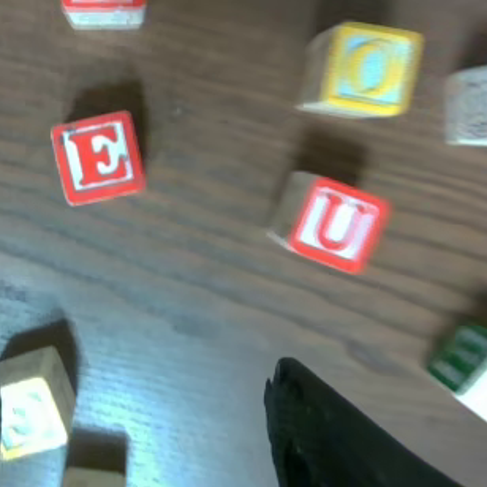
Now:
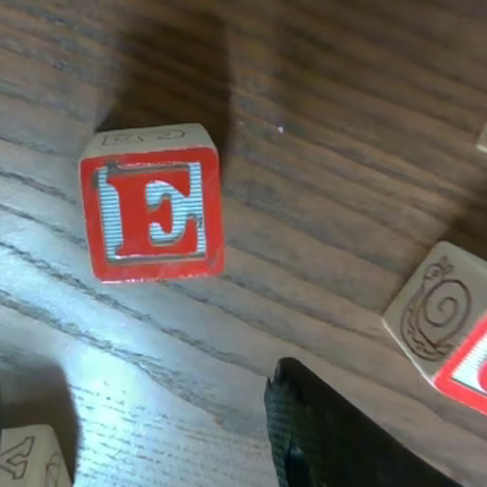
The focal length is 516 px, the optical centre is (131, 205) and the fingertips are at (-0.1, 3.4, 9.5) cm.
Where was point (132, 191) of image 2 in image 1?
[84, 144]
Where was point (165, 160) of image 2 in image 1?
[101, 123]
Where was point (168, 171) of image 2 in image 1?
[103, 129]
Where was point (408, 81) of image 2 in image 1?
[247, 73]
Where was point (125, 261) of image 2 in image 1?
[86, 188]
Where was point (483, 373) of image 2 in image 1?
[318, 236]
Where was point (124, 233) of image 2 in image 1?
[83, 170]
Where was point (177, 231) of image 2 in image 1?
[114, 165]
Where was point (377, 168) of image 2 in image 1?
[241, 129]
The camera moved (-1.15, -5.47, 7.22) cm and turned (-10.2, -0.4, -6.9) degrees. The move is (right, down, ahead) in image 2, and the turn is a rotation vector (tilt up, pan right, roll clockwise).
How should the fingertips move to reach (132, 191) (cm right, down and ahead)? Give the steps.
In image 1: (84, 144)
Lens distortion: small
With the camera's turn undone = (84, 144) rotated by (10.2, 0.4, 6.9) degrees = (100, 43)
Shift in y = 43 − 191 = -148 px
Pixels from centre = 43 − 205 = -162 px
Depth = (focal length × move down − pixels from centre × move ahead) / shift = (516 × (-5.47) − (-162) × 7.22) / (-148) = (-2822.52 − (-1169.64)) / (-148) = -1652.88 / (-148) = 11.2 cm
Right of the camera = (x − centre x) × depth / focal length = (132 − 131) × 11.2 / 516 = 0.0 cm
Down from the camera = (y − centre y) × depth / focal length = (191 − 205) × 11.2 / 516 = -0.3 cm
From the fingertips = (right, down, depth) − fingertips = (0.0, -0.3, 11.2) − (-0.1, 3.4, 9.5) = (0.1, -3.7, 1.7) cm
Is that point where the fingertips would close? no
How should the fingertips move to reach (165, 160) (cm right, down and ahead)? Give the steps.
In image 1: (101, 123)
Lens distortion: small
With the camera's turn undone = (101, 123) rotated by (10.2, 0.4, 6.9) degrees = (120, 22)
Shift in y = 22 − 160 = -138 px
Pixels from centre = 22 − 205 = -183 px
Depth = (focal length × move down − pixels from centre × move ahead) / shift = (516 × (-5.47) − (-183) × 7.22) / (-138) = (-2822.52 − (-1321.26)) / (-138) = -1501.26 / (-138) = 10.9 cm
Right of the camera = (x − centre x) × depth / focal length = (165 − 131) × 10.9 / 516 = 0.7 cm
Down from the camera = (y − centre y) × depth / focal length = (160 − 205) × 10.9 / 516 = -1.0 cm
From the fingertips = (right, down, depth) − fingertips = (0.7, -1.0, 10.9) − (-0.1, 3.4, 9.5) = (0.8, -4.4, 1.4) cm
Is that point where the fingertips would close? no
